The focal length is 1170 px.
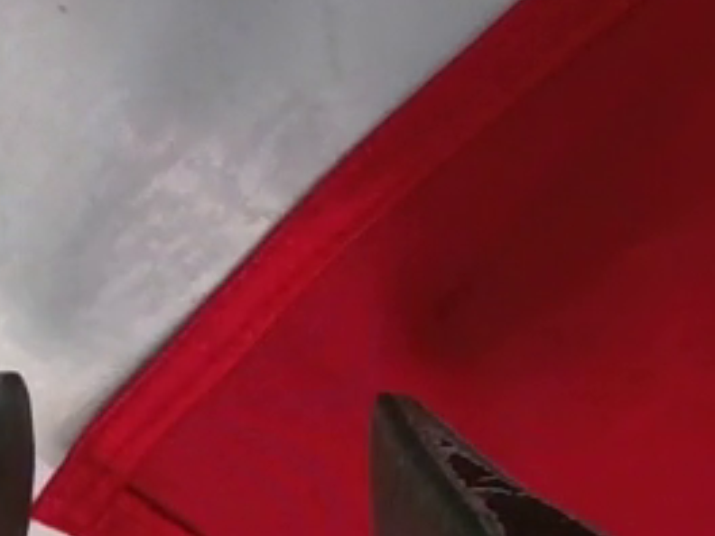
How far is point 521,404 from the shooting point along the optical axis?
165 mm

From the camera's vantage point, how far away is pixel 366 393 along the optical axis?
0.532 feet

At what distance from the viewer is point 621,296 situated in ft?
0.509

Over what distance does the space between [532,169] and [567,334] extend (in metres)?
0.027

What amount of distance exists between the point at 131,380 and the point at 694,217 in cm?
7.6

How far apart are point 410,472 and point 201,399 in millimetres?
50

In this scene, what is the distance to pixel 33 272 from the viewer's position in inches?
5.78

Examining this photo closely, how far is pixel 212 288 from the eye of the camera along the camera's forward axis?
15.0cm

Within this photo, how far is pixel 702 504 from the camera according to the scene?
0.180 m

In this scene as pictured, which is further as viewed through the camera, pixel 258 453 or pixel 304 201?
pixel 258 453

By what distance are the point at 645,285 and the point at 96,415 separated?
0.076 meters

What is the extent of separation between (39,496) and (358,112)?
0.079 m

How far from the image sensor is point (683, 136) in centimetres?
14.1

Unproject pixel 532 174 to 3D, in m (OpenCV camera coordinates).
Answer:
(0.020, -0.011, 0.143)

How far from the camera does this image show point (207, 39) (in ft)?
0.425

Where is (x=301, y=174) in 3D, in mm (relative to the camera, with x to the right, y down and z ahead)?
(-7, -11, 141)

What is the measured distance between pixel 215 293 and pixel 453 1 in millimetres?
48

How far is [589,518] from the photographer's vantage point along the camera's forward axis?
0.180m

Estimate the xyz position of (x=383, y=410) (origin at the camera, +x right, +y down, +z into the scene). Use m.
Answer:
(0.003, 0.017, 0.140)
